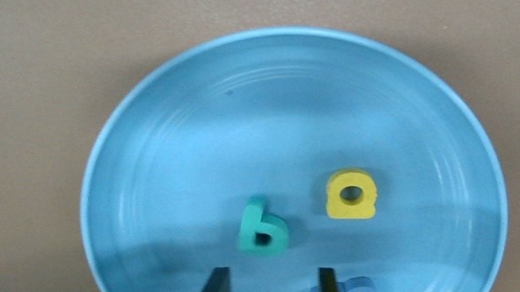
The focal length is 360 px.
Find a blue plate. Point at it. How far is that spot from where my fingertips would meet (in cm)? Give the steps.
Where the fingertips would meet: pixel (273, 287), depth ~ 16.4 cm
Blue plate: pixel (274, 112), depth ~ 16.8 cm
Forward = object depth - fingertip depth = 16.8 - 16.4 = 0.4 cm
Right of the fingertips ~ 0.1 cm
Down from the fingertips ~ -8.2 cm
Total distance = sqrt(forward**2 + right**2 + down**2) = sqrt(0.4**2 + 0.1**2 + (-8.2)**2) = 8.2 cm
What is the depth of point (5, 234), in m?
0.195
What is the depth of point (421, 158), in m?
0.171
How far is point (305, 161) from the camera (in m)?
0.175
